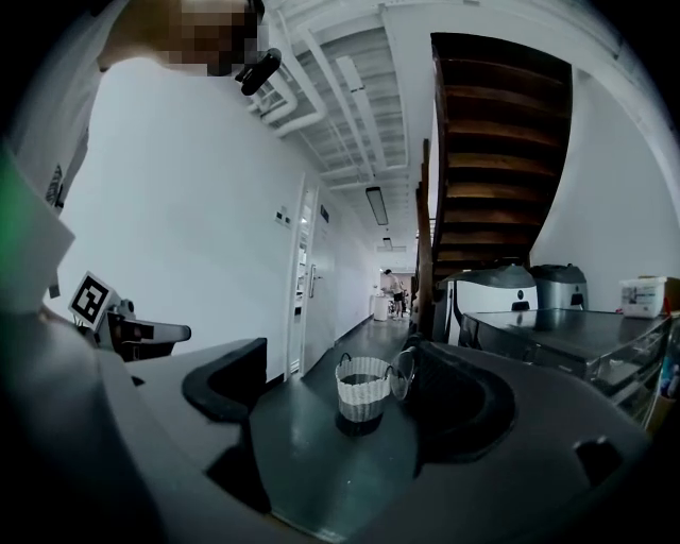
1. Estimate depth: the spot at pixel (341, 220).
Roughly 2.49m.
2. Estimate depth: the distant basket seen at (363, 388).
Roughly 0.76m.
3. Estimate depth: the spot at pixel (317, 130).
Roughly 1.41m.
4. Estimate depth: the spot at pixel (308, 244).
Roughly 1.54m.
5. Estimate depth: the spot at pixel (362, 170).
Roughly 1.73m.
